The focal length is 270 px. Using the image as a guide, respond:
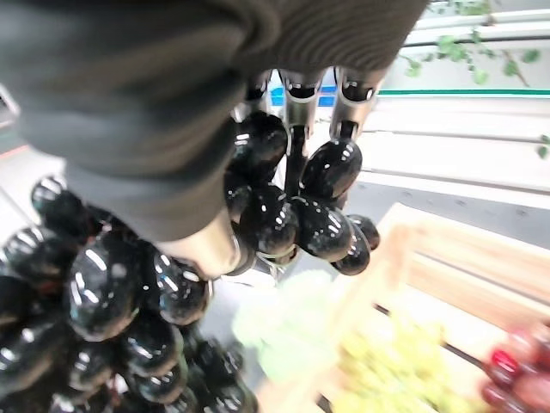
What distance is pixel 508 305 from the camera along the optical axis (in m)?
0.328

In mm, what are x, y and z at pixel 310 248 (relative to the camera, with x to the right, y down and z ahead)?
(19, 12, 109)

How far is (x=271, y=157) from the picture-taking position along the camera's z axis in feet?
0.379

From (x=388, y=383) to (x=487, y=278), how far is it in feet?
0.647

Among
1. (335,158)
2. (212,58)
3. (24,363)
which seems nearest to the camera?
(212,58)

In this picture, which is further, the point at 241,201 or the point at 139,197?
the point at 241,201

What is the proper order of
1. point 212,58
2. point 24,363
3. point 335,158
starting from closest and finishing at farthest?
point 212,58 → point 24,363 → point 335,158

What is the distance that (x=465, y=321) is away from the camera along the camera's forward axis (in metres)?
0.359

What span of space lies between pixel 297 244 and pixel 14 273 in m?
0.105

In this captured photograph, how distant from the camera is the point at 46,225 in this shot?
10.7 centimetres

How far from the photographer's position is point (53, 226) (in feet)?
0.352

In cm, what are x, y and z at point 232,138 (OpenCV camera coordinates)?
(-0.7, -2.0, 6.7)

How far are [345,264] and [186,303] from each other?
0.072 m

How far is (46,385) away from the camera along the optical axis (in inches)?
3.80

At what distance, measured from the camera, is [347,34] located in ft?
0.208

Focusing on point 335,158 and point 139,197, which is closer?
point 139,197

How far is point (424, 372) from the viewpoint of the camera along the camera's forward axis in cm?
29.4

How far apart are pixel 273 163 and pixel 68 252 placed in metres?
0.089

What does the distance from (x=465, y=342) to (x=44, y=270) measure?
428mm

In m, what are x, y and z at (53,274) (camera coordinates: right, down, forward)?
(-0.077, 0.020, 0.100)

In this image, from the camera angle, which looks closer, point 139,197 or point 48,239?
point 139,197

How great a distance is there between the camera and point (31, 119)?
0.160ft

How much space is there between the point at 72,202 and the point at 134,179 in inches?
2.78
